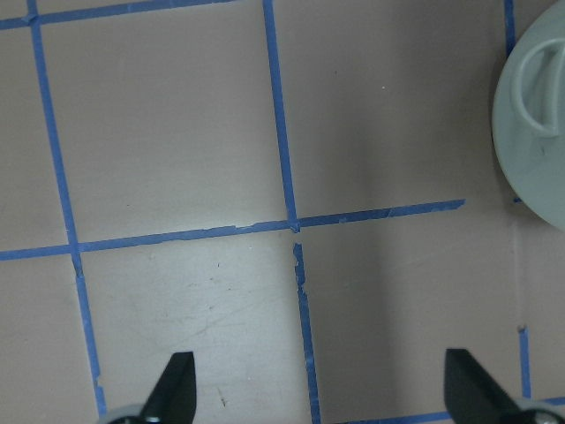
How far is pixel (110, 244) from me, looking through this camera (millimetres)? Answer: 441 millimetres.
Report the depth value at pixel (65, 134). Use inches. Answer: 16.9 inches.
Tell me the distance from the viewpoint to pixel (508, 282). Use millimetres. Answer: 447 millimetres.
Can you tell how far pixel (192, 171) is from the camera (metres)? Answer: 0.433 metres.
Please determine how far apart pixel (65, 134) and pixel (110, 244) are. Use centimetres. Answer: 12.4 centimetres.
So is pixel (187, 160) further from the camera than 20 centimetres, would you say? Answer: Yes.
